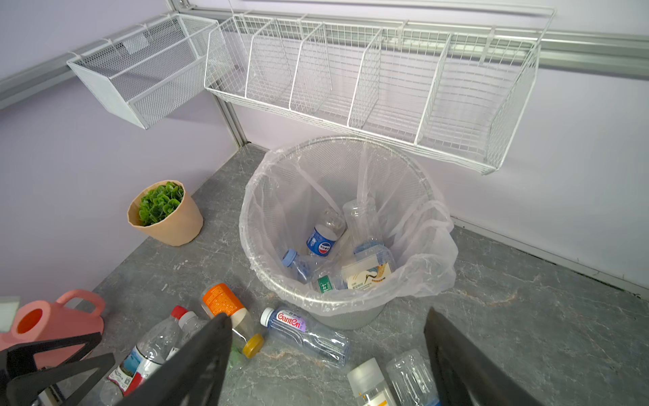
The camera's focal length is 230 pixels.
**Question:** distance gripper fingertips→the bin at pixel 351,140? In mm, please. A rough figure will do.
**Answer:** 329 mm.

